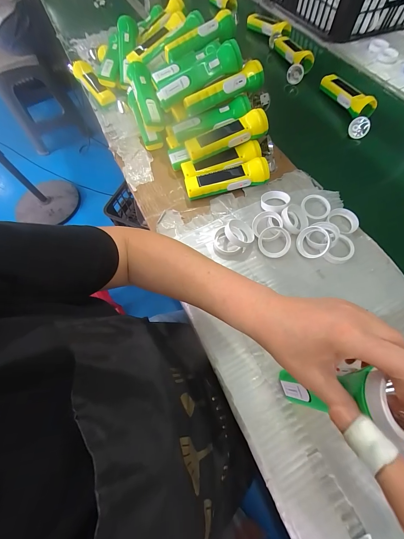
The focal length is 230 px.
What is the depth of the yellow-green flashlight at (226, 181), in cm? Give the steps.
Edges: (185, 189), (269, 167)
True size ≈ 17.2 cm
Size in the image = √((269 - 185)² + (189 - 167)²) = 87 px
Distance = focal length · true size / size in the image = 230 · 17.2 / 87 = 45.5 cm
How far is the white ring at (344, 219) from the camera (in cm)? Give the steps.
Edges: (332, 209), (356, 230)
True size ≈ 5.9 cm
Size in the image = √((356 - 332)² + (230 - 209)²) = 32 px
Distance = focal length · true size / size in the image = 230 · 5.9 / 32 = 42.4 cm
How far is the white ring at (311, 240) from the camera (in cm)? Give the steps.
Edges: (296, 242), (330, 242)
True size ≈ 6.0 cm
Size in the image = 330 - 296 = 34 px
Distance = focal length · true size / size in the image = 230 · 6.0 / 34 = 40.6 cm
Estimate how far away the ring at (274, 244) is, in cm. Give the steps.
Edges: (257, 242), (291, 242)
True size ≈ 5.8 cm
Size in the image = 291 - 257 = 34 px
Distance = focal length · true size / size in the image = 230 · 5.8 / 34 = 39.2 cm
